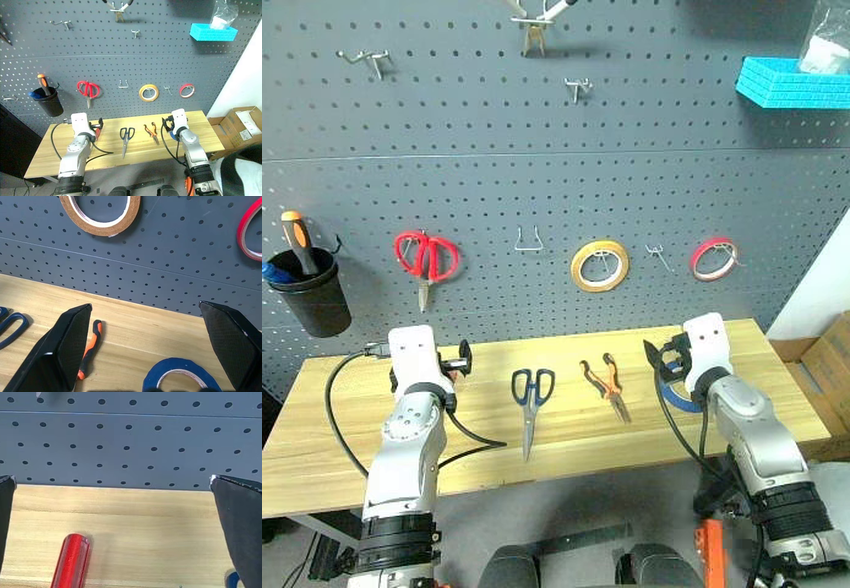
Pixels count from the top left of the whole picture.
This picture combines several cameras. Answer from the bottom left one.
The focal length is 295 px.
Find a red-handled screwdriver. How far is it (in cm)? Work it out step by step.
Location: (69, 578)
Endpoints: (56, 566), (85, 574)
Apparent size = √((85 - 56)² + (574 - 566)²) = 30 px
True size ≈ 2.4 cm
Depth = focal length · true size / apparent size = 295 · 2.4 / 30 = 23.6 cm
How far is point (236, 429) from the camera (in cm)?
23.6
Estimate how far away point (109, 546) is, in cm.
25.1
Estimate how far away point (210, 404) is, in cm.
22.1
